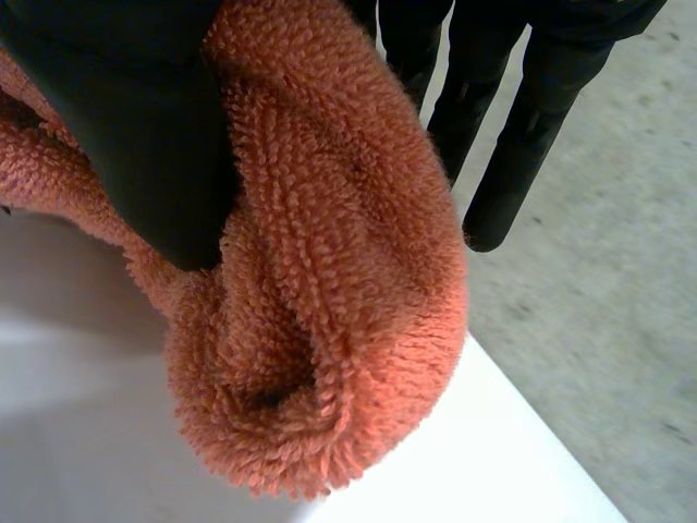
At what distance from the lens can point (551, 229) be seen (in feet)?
1.830

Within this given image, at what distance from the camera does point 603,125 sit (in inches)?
21.19

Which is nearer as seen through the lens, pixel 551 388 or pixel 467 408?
pixel 467 408

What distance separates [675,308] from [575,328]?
0.107 m

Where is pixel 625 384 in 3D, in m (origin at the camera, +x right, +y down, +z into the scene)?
(0.336, 0.151, 0.508)

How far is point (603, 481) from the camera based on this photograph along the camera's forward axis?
1.673 feet

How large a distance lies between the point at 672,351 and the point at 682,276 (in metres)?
0.088

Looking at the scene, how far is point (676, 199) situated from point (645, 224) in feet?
0.139

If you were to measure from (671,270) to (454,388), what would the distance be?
1.079ft

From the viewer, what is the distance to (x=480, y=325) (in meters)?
0.589

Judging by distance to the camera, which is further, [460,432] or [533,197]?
[533,197]

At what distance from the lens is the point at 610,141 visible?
21.02 inches

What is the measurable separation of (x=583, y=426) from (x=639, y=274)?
0.198 meters

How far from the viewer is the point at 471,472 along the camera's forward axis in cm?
27.5

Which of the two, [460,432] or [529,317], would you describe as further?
[529,317]

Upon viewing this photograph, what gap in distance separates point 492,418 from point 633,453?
0.247 meters

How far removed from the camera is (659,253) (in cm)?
50.2

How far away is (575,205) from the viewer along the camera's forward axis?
54.7 centimetres

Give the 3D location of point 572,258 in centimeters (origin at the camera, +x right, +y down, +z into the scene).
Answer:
(29.0, 0.1, 54.4)

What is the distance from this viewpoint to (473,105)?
0.441 ft

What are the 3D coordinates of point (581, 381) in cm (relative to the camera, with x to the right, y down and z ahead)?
(29.4, 15.4, 52.9)
